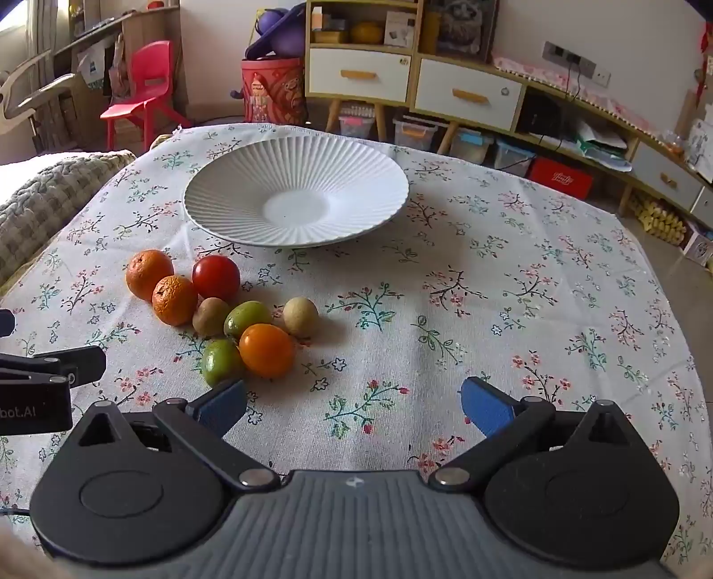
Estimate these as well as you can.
To bring the red tomato at pixel (x=216, y=274) to the middle of the view, should the image content be dragged left or right?
=> right
Cropping away the half of the image with the red tomato at pixel (x=216, y=274), which half would be kept, right or left?
=> right
